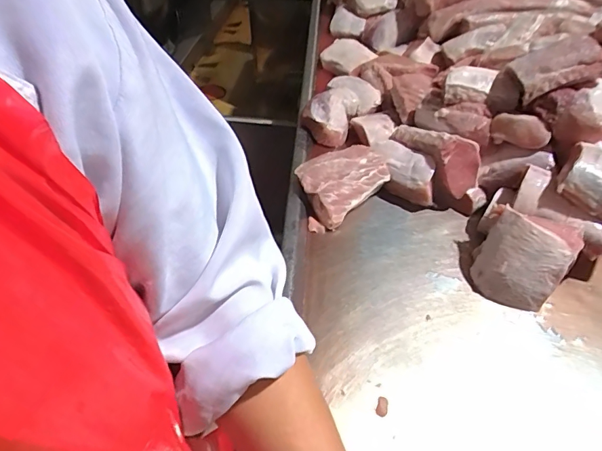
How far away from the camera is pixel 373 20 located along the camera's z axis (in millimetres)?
1375

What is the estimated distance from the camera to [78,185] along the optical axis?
0.199 meters

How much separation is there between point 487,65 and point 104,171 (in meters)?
0.974

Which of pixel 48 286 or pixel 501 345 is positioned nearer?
pixel 48 286

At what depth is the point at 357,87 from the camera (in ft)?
3.594

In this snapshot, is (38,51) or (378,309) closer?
(38,51)

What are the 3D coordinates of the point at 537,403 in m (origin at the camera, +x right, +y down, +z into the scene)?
(0.332, 0.251, 0.603)

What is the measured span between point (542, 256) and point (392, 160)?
0.322 m

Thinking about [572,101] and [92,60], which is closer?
[92,60]

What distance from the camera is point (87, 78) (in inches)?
7.66

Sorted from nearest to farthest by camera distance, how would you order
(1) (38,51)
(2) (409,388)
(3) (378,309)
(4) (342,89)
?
(1) (38,51), (2) (409,388), (3) (378,309), (4) (342,89)

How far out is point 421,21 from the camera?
4.264 ft

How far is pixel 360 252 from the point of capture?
782mm

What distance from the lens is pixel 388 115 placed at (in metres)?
0.986

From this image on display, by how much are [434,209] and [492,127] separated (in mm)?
195

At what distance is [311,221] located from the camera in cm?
81.0

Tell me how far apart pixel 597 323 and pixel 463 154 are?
1.204 feet

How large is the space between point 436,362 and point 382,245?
0.762 ft

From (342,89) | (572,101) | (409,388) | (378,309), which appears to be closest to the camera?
(409,388)

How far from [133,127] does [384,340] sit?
1.747 feet

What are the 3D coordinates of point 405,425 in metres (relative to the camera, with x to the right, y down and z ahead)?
(0.139, 0.267, 0.578)

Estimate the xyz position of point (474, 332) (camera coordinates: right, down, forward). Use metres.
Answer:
(0.274, 0.168, 0.679)

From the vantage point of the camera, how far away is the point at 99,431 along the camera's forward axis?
218 millimetres
